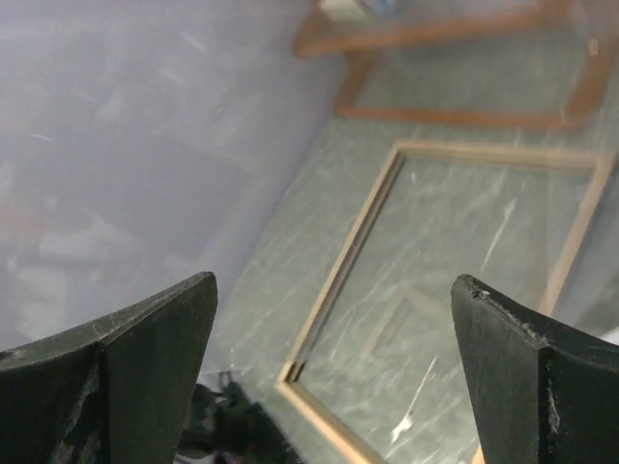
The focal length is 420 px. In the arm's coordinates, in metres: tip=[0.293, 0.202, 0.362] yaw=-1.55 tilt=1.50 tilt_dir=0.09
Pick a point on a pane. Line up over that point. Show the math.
Pane: at (491, 237)
Spot straight below the gripper: (607, 424)
Error right in the image ≈ -0.062 m
Error up in the image ≈ 0.222 m
Image right, in the arm's axes = (cos(yaw), sin(yaw)) = (cos(-1.55), sin(-1.55)) = (0.021, -1.000)
Image up, in the arm's axes = (-sin(yaw), cos(yaw)) = (1.000, 0.021)
Move = error right · image right + error up · image up = -0.062 · (0.021, -1.000) + 0.222 · (1.000, 0.021) = (0.221, 0.067) m
New position = tip + move = (0.293, 0.202) + (0.221, 0.067) = (0.514, 0.269) m
Distance to move = √(0.221² + 0.067²) = 0.231 m
Lined up before the move (within 0.02 m)? 0.231 ≥ 0.02, so no
